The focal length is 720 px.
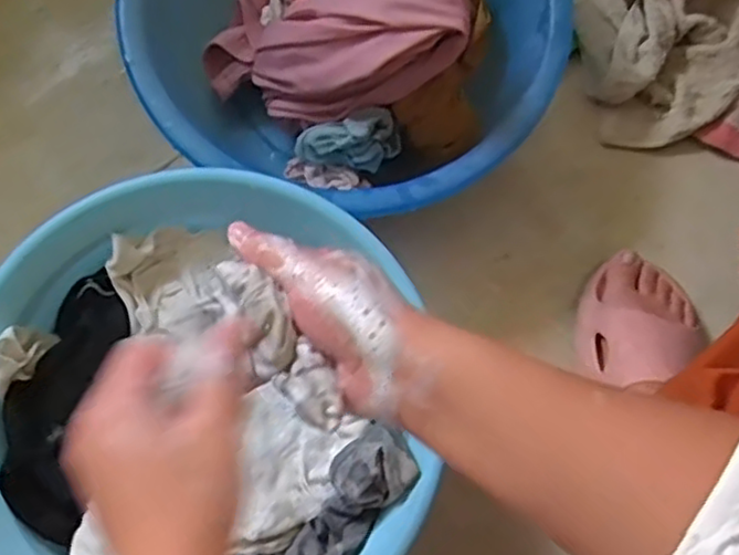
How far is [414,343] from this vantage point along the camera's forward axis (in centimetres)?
32.3

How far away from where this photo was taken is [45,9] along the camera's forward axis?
73.4 centimetres

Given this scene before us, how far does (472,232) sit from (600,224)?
132 mm

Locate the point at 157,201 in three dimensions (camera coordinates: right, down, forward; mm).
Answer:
(-161, -57, 539)

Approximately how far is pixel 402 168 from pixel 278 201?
0.473 ft

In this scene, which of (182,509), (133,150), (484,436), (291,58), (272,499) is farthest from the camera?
(133,150)

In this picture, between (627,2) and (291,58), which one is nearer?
(291,58)

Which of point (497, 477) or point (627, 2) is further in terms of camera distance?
point (627, 2)

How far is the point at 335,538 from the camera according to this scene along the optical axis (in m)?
0.52

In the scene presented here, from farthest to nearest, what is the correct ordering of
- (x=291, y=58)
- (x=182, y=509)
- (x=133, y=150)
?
(x=133, y=150) → (x=291, y=58) → (x=182, y=509)

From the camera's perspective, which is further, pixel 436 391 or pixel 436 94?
pixel 436 94

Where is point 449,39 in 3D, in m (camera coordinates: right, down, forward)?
(0.057, -0.173, 0.527)

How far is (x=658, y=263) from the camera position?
709 millimetres

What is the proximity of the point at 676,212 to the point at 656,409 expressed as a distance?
1.521ft

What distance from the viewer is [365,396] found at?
0.34m

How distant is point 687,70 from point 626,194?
13.7 centimetres

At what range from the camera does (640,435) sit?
0.982 ft

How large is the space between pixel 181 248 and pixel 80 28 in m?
0.30

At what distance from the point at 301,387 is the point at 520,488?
106 mm

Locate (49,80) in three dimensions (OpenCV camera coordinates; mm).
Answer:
(-325, -200, 716)

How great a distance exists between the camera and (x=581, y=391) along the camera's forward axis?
31.1cm

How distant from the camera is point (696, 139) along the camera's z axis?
0.72m

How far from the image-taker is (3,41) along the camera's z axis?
72.9cm
